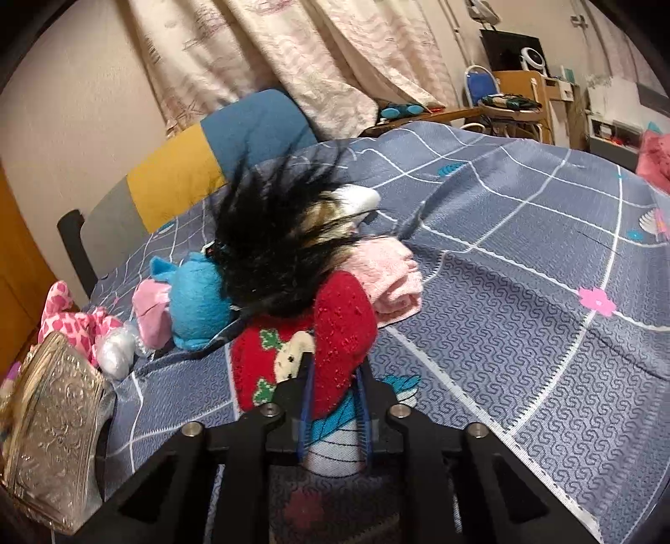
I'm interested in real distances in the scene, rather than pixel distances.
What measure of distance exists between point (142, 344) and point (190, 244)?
426 mm

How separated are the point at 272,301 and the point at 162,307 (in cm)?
13.7

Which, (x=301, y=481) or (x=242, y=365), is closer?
(x=301, y=481)

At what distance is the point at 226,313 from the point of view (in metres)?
0.193

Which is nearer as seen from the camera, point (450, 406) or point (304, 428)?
point (304, 428)

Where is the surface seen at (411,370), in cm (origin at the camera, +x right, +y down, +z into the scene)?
(3.9, 3.9, 12.0)

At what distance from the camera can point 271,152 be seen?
0.838 m

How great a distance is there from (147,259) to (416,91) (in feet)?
4.126

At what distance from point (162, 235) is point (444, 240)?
790 mm

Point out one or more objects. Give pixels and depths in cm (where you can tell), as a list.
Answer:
- embossed metallic box (55, 440)
- pink patterned plush (80, 327)
- folded pink towel (390, 276): 13.3 cm
- doll (341, 336): 10.0 cm
- blue plush (197, 301): 18.3 cm

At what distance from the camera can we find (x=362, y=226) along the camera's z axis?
24.1 cm

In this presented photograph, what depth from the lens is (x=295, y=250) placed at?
0.120 metres

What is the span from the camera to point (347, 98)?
0.815m

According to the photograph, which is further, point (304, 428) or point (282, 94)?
point (282, 94)

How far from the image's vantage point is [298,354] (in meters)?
0.115

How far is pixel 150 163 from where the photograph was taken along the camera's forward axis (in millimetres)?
732

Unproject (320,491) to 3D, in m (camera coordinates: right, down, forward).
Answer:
(-0.005, 0.085, 0.086)

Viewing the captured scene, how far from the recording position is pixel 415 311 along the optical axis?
14.6cm
